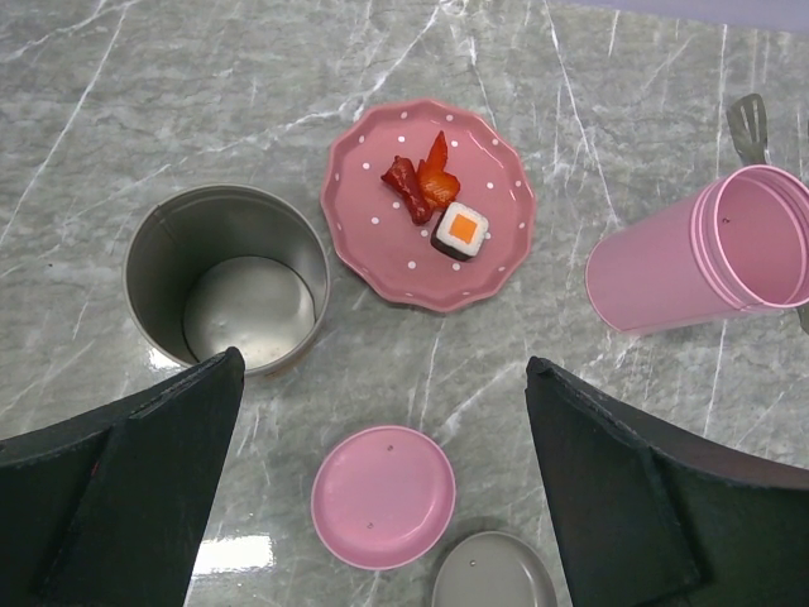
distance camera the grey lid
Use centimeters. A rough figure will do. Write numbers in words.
forty-one centimetres
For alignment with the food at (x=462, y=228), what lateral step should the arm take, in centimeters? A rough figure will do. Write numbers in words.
five centimetres to the right
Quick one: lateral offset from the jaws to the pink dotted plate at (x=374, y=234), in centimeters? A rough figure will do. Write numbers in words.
two centimetres to the left
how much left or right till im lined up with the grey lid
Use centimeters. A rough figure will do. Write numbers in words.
eight centimetres to the right
